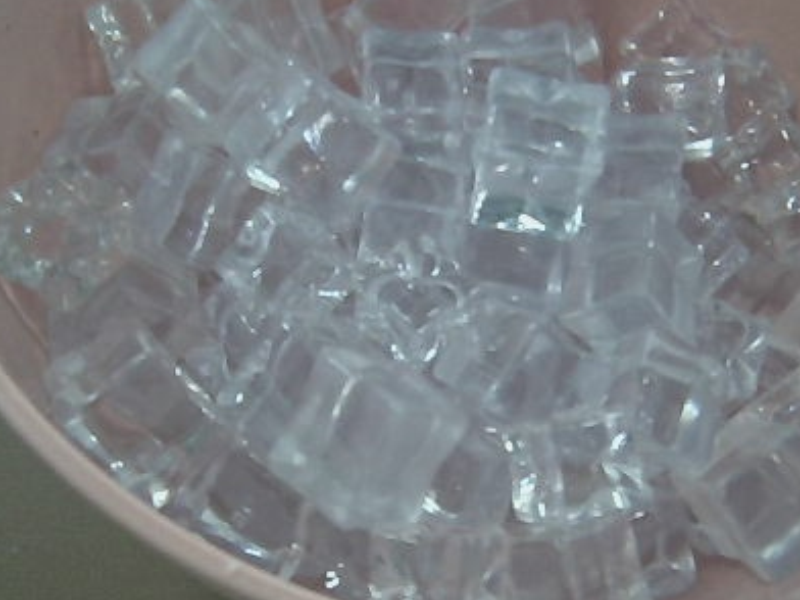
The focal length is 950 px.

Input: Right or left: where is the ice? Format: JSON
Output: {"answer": "right"}
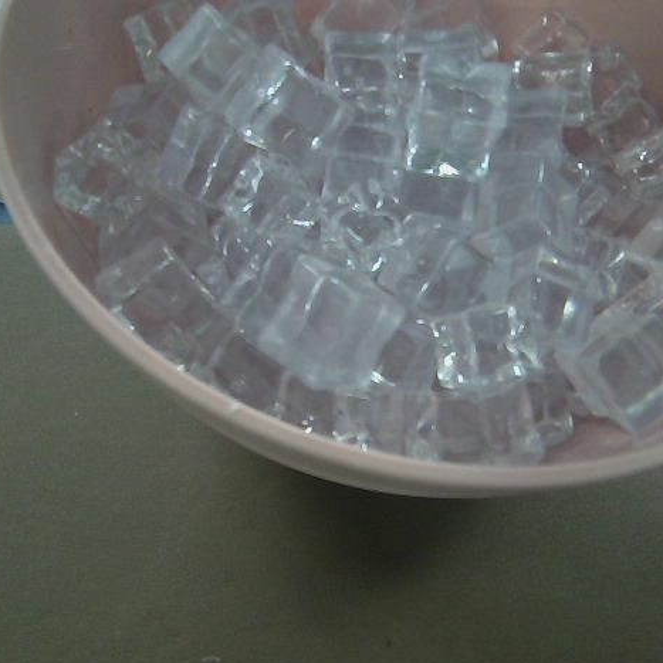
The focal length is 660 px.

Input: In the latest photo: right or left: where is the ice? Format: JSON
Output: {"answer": "left"}
